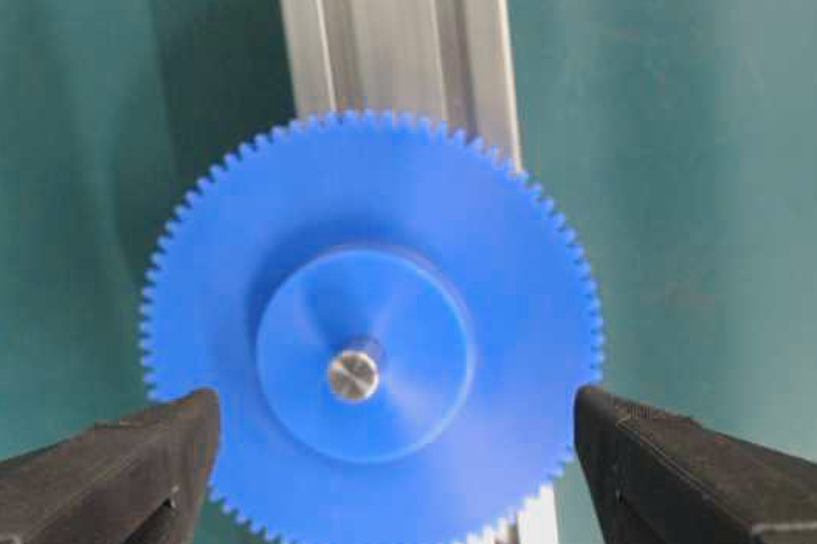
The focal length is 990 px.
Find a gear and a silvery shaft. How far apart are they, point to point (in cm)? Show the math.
Gear: at (458, 261), depth: about 25.0 cm
Silvery shaft: at (352, 374), depth: about 23.2 cm
Difference across the image: about 3.8 cm
Depth difference = 25.0 - 23.2 = 1.8 cm
Straight-line distance = sqrt(difference across the image^2 + depth difference^2) = sqrt(3.8^2 + 1.8^2) = 4.2 cm
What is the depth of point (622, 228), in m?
0.30
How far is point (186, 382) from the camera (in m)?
0.26
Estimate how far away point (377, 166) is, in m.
0.25
